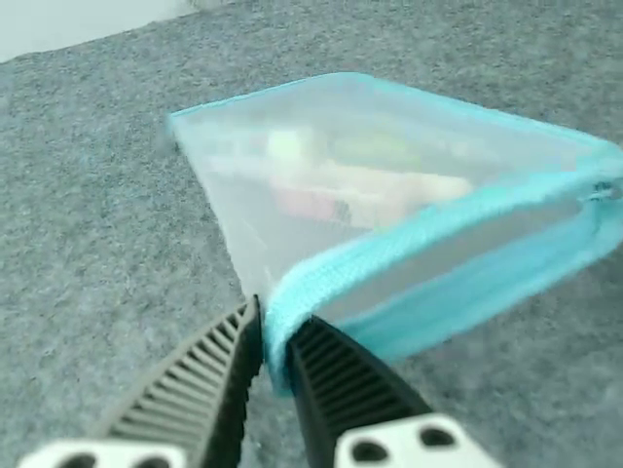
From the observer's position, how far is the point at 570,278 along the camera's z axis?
185mm

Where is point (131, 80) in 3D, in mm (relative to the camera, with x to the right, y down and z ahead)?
(-126, -111, 312)

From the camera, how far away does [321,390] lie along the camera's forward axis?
0.090m

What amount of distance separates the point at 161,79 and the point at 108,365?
0.668 ft

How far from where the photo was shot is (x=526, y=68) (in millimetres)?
259

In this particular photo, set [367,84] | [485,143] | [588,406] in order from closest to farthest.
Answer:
1. [588,406]
2. [485,143]
3. [367,84]

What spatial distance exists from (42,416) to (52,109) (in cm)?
20.9

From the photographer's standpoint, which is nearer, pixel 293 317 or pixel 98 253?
pixel 293 317

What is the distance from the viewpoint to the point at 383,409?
0.270 ft

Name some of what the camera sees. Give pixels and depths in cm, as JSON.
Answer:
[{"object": "stationery", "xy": [341, 181], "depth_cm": 20.3}]

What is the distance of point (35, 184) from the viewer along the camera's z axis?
0.263 m

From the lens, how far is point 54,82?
0.318 m

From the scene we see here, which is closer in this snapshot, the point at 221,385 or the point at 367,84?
the point at 221,385

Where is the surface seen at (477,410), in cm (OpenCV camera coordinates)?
(6.2, 6.5, 16.5)

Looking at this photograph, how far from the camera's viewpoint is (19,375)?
0.197 meters

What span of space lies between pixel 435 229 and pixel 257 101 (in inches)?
7.15

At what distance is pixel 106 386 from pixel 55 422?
2.4 cm

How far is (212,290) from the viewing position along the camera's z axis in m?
0.206
